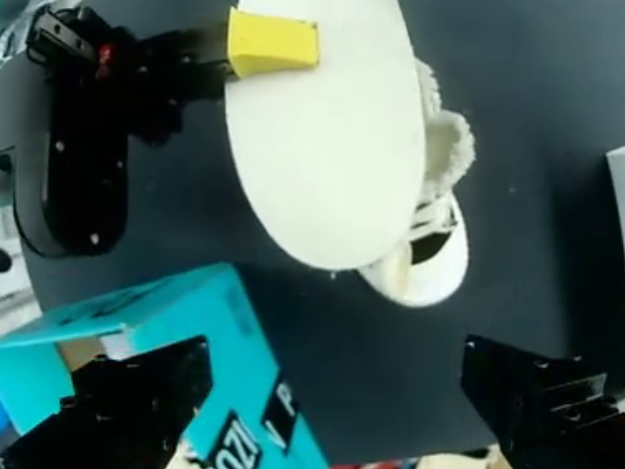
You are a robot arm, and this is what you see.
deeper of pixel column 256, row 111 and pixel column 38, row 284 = pixel column 38, row 284
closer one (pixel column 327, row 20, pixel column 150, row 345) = pixel column 327, row 20
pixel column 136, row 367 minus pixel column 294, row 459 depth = -22.9 cm
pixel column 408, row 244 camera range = 22.2 cm
